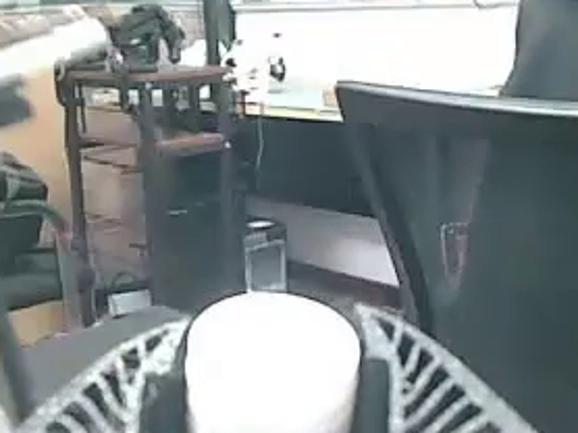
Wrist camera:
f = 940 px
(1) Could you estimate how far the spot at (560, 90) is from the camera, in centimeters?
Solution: 74.2 cm.
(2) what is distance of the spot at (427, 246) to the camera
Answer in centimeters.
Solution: 81.4 cm.
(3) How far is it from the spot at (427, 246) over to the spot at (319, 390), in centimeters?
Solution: 70.6 cm.
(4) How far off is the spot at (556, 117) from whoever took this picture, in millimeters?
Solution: 635 mm.
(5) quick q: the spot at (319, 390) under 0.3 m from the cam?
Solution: Yes.
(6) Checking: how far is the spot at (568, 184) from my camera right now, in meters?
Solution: 0.651 m.
